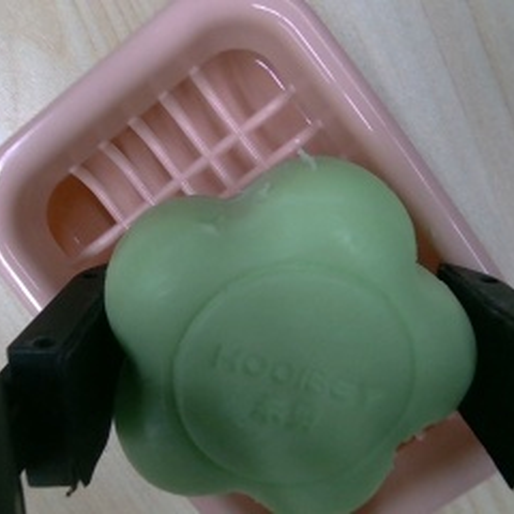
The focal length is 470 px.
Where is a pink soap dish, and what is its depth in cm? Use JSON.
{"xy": [230, 91], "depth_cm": 11.7}
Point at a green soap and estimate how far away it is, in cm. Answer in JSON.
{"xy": [296, 337], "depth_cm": 6.6}
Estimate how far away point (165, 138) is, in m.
0.118
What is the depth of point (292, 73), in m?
0.093
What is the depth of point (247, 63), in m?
0.116
